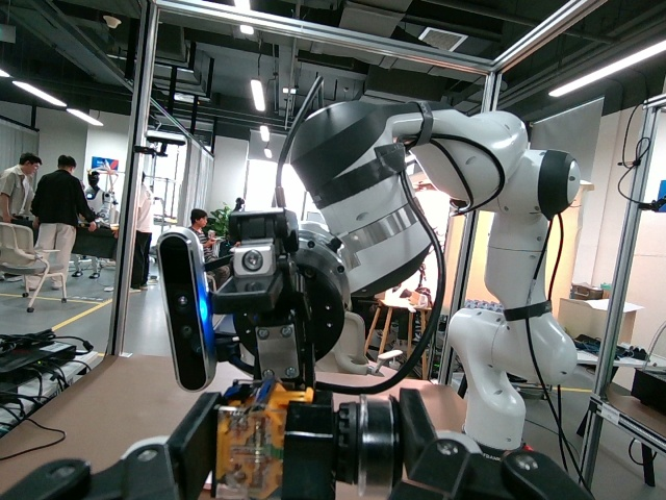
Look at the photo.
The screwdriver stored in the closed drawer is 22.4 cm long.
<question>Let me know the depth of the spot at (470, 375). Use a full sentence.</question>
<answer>The camera is separated from the spot at (470, 375) by 821 millimeters.</answer>
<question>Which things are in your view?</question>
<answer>I can see a robot arm, a black gripper, a camera-like device, cables, a metal frame, chairs, ceiling lights and several people.</answer>
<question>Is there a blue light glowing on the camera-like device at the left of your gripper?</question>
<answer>Yes, a blue light is glowing on its side.</answer>
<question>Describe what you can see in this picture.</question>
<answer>A white and dark grey robot arm stands inside a metal frame in a busy indoor workspace, with a black gripper in the foreground and several people in the background.</answer>
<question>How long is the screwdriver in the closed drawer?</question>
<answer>The screwdriver is 22.4 cm long.</answer>
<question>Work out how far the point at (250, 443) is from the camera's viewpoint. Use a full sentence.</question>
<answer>The point at (250, 443) appears at a camera distance of 130 millimeters.</answer>
